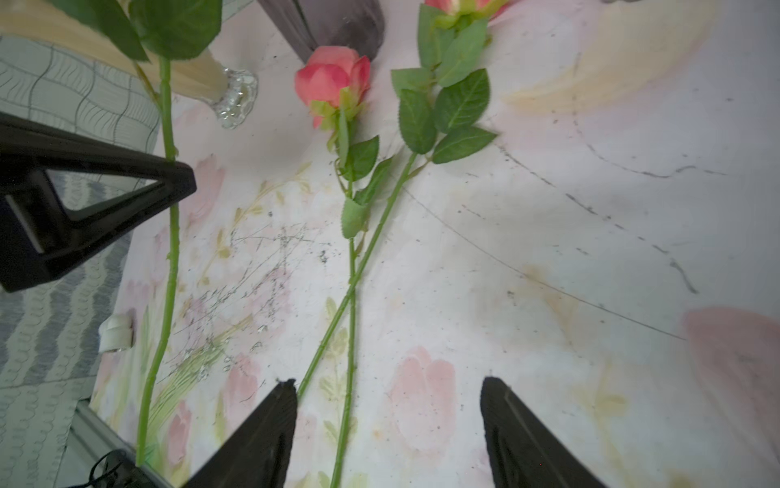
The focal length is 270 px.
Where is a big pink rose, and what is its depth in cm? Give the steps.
Position in the image: (334, 70)
Edge pixels: (300, 98), (367, 57)
Apparent span = sqrt((367 - 300)^2 + (98 - 57)^2) = 79 px
Physical span: about 7.7 cm
Depth = focal length * physical span / apparent span = 270 * 7.7 / 79 = 26.3 cm
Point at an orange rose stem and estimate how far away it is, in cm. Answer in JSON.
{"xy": [404, 173], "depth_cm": 24.5}
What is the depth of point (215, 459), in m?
0.063
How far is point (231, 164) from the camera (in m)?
0.417
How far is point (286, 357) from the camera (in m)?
0.284
